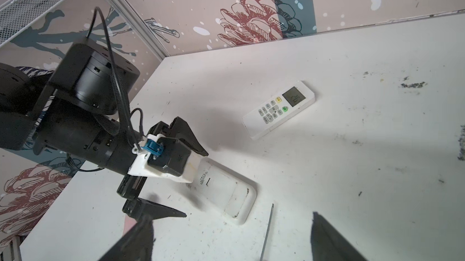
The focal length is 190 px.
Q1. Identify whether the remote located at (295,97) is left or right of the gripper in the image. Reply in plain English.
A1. Looks like right.

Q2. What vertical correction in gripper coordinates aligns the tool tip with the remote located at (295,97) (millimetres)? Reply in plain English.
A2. You'd move 34 mm down.

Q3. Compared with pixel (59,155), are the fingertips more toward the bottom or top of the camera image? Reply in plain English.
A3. The fingertips are nearer the bottom of the camera image than pixel (59,155).

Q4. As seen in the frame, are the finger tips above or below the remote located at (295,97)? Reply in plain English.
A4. In the frame, the finger tips are below the remote located at (295,97).

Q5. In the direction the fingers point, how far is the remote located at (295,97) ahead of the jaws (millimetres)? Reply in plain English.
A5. Estimated 251 mm.

